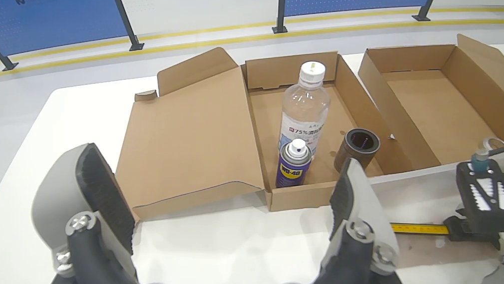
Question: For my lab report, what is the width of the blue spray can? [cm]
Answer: It measures about 4.3 cm.

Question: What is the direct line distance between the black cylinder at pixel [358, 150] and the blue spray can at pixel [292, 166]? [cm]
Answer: The distance is about 11.0 cm.

